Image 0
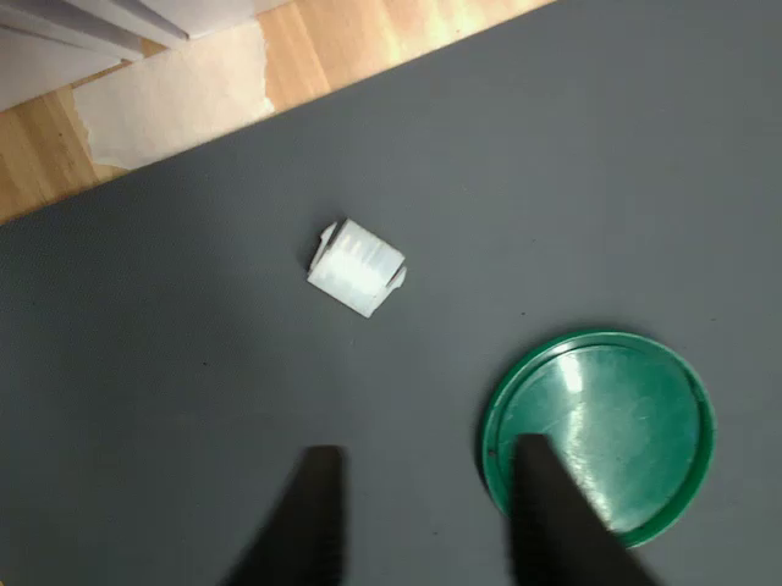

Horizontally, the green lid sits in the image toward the right.
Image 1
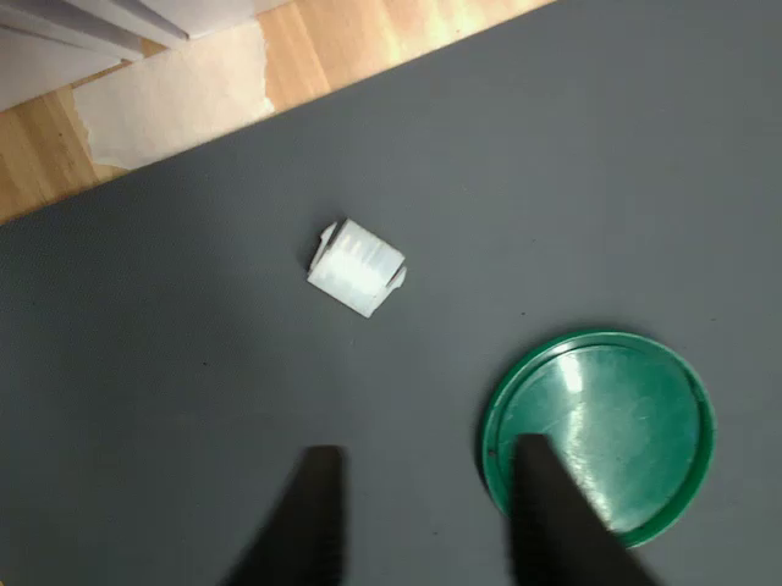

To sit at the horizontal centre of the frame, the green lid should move left.
